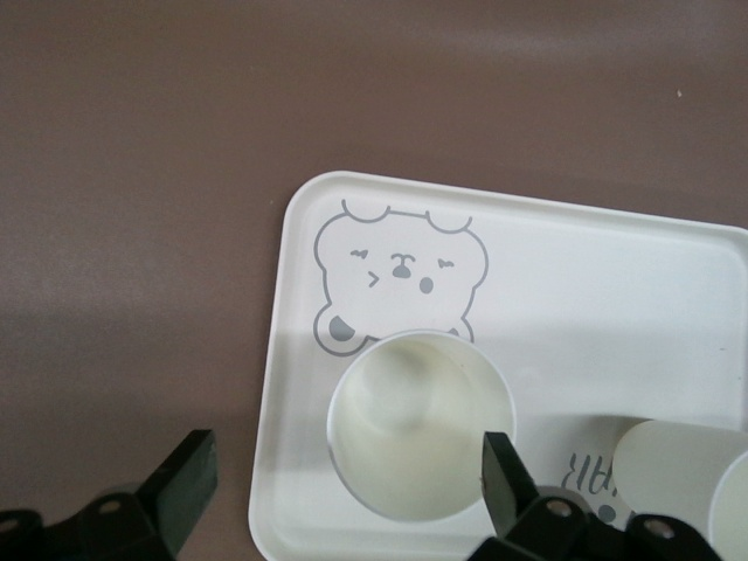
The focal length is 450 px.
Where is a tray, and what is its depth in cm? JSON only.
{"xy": [609, 314], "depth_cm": 28.0}
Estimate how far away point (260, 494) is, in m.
0.245
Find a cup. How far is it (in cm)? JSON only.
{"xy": [414, 406], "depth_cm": 26.2}
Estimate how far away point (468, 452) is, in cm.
21.7
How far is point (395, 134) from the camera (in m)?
0.275
